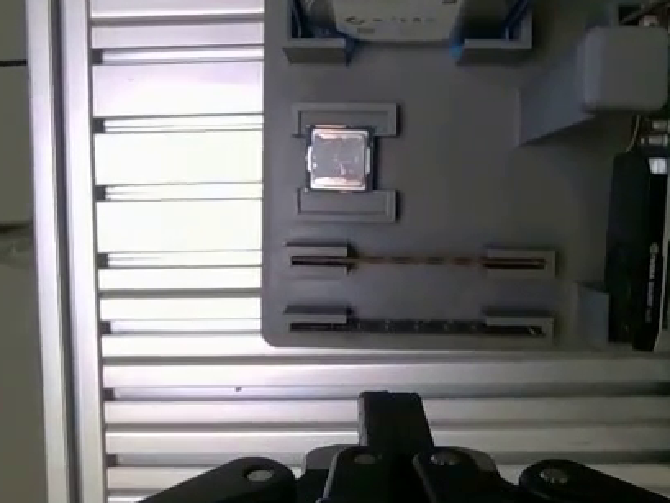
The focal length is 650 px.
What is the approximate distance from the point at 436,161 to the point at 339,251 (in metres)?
0.075

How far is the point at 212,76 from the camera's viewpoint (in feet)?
1.211

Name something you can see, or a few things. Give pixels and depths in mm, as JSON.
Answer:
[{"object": "ram", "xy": [416, 325], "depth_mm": 364}]

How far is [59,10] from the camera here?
1.228 feet

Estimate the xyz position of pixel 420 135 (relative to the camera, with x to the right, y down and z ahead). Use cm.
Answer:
(4.7, -6.5, 35.8)

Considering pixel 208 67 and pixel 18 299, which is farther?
pixel 18 299

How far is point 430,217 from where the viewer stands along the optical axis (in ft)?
1.183

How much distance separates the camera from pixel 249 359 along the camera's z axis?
38.1 centimetres

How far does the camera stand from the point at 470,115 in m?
0.356

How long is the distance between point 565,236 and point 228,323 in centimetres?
19.8

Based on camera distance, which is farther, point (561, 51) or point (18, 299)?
point (18, 299)

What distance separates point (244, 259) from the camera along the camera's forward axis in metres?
0.377

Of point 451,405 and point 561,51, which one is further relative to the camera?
point 451,405

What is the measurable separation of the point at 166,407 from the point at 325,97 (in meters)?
0.203

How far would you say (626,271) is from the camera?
307mm

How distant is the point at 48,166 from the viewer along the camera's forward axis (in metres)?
0.373

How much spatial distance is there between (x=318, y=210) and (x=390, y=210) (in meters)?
0.039

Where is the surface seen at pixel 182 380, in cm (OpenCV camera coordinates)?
(-8.9, 7.6, 38.4)
